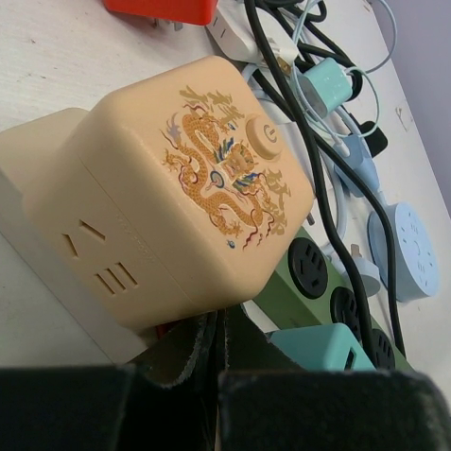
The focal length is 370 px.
Operator: If the green power strip were pushed directly away from the beige cube adapter, would it move to the right or left in the image?
Robot: right
Operator: If air were blown at the beige cube adapter from the photo's middle outward, which way would the beige cube adapter be pushed, right or left?
Robot: left
Operator: If the picture were flipped upside down, would the green power strip be below the beige cube adapter?
Robot: no
Operator: Raising the minimum range of a depth filter until one of the green power strip or the beige cube adapter is dropped, which goes first?
Robot: the beige cube adapter
Operator: In the OpenGL convention, where the camera looks down the negative z axis, which object has the more negative z value, the beige cube adapter or the green power strip?
Robot: the green power strip
